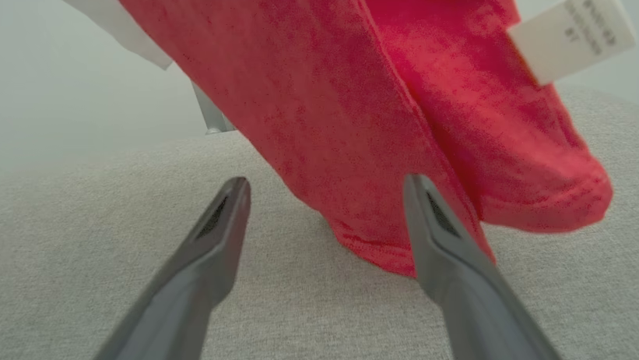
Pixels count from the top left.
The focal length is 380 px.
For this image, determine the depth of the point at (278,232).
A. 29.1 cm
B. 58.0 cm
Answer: A
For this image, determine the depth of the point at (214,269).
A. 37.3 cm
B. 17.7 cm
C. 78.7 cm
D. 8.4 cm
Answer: D
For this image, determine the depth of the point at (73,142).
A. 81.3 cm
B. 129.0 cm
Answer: A
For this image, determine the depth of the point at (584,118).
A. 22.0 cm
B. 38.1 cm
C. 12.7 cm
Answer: B
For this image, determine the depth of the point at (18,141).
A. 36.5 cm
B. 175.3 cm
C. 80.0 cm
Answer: C
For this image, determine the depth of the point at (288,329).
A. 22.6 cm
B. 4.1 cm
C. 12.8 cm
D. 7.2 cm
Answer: A
